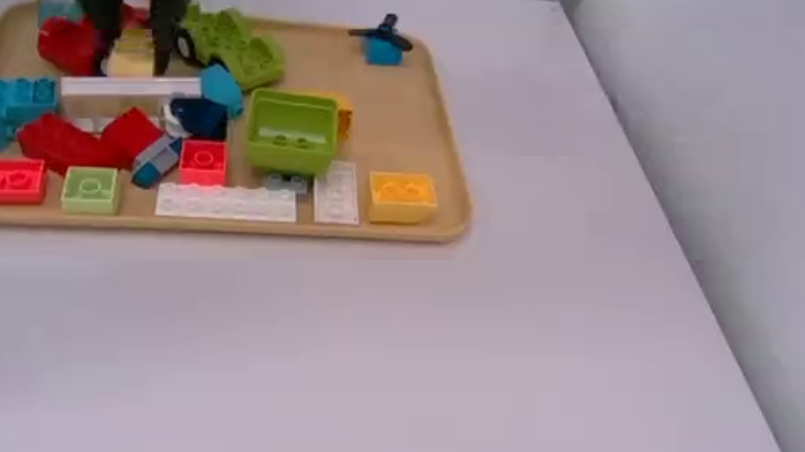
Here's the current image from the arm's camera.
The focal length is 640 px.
### Would the yellow block at pixel x=402, y=196 turn out too wide for fingers spreading to 7 cm?
No.

### Can you tell me if the wooden tray at pixel x=402, y=127 is right or left of the green box-shaped block at pixel x=91, y=191 in this shot?
Right.

### Compared with the green box-shaped block at pixel x=91, y=191, is the yellow block at pixel x=402, y=196 further right or left in the photo?
Right.

### Ignoring horizontal offset, is the yellow block at pixel x=402, y=196 down or up from the wooden tray at pixel x=402, y=127 in the frame?
Down.

